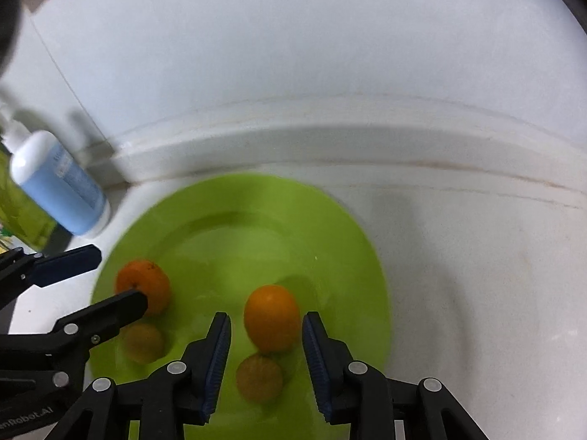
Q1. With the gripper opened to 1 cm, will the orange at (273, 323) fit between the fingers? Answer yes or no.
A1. No

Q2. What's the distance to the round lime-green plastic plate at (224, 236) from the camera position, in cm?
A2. About 19.8 cm

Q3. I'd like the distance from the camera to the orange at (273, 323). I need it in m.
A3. About 0.131 m

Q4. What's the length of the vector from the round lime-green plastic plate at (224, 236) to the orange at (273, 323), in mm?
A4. About 91 mm

